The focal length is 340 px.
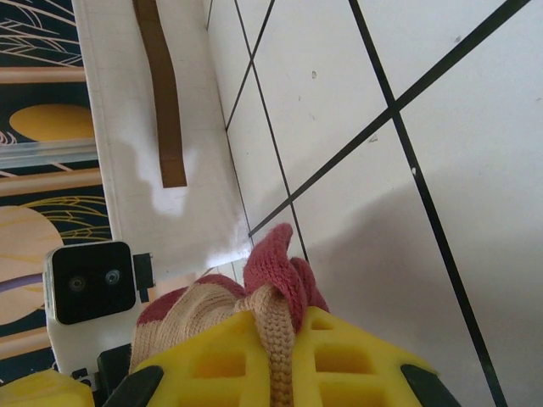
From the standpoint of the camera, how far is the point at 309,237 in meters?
0.188

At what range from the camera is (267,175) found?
0.232 metres

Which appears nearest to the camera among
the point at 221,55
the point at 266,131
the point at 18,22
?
the point at 266,131

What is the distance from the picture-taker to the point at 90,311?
0.184 meters

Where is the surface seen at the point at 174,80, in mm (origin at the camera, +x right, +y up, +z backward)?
(-83, 109, -288)

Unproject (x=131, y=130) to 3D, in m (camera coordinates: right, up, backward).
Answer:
(-0.114, 0.063, -0.272)

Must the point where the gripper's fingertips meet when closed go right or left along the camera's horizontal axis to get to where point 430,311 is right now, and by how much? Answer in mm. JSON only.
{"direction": "right", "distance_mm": 51}

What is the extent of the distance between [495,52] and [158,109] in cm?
25.4

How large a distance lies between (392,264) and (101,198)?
83.5 cm

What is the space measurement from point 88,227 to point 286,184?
0.739 metres

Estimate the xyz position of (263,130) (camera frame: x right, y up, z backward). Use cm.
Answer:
(-0.5, 5.2, -22.5)

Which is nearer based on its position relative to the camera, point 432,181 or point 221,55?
point 432,181

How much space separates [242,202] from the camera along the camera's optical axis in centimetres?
30.3

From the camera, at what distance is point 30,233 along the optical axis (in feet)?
2.481

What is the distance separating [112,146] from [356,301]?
0.719 ft

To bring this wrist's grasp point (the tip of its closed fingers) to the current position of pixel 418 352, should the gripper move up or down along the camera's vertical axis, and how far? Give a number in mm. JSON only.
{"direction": "down", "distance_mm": 18}

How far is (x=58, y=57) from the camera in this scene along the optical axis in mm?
564

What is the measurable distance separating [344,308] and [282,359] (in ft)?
0.336

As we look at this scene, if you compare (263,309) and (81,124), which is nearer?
(263,309)

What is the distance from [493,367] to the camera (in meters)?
0.092

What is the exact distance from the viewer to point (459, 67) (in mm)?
88

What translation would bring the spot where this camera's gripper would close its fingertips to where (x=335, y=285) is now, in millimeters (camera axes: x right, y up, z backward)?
(30, -5, -75)

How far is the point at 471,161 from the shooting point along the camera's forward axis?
3.49 inches

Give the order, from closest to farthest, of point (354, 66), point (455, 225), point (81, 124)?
point (455, 225)
point (354, 66)
point (81, 124)

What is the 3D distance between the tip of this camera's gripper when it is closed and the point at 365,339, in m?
0.028

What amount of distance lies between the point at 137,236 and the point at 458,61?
0.797ft

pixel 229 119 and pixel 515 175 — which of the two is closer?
pixel 515 175
